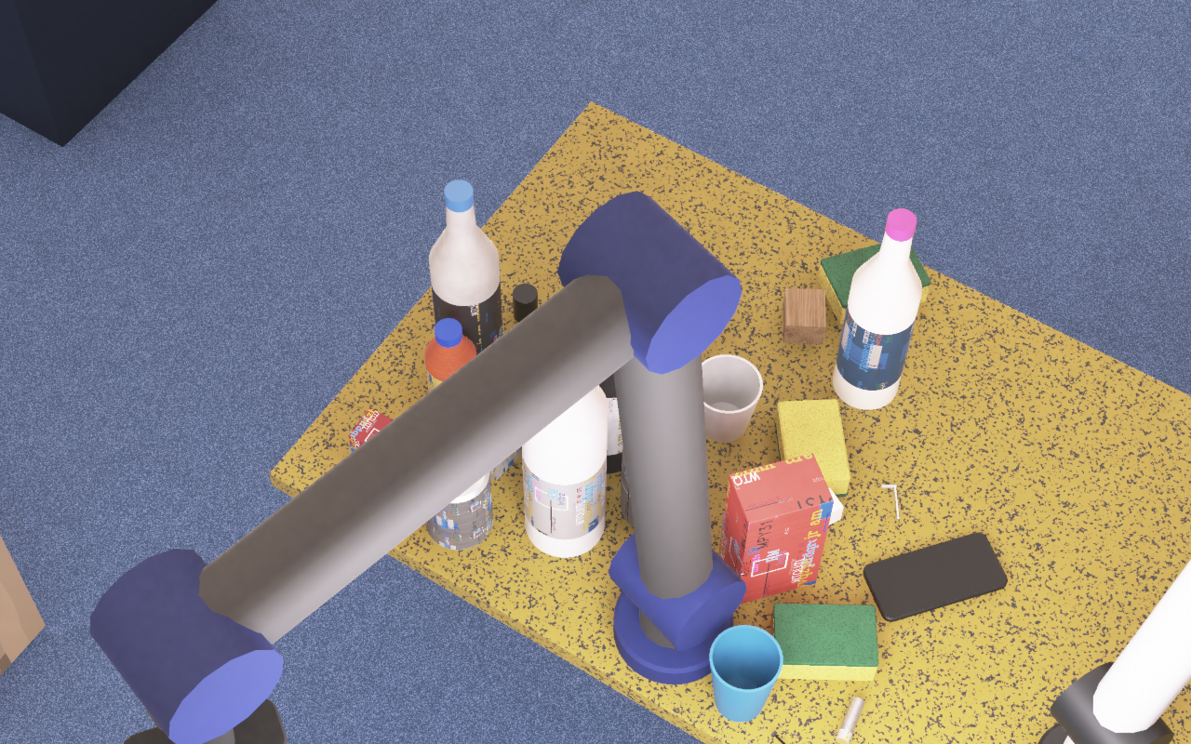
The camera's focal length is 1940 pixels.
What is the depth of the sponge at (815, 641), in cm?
199.8
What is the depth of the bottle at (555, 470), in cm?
198.7
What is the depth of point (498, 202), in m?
3.304
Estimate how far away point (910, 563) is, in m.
2.099
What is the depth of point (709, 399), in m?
2.206
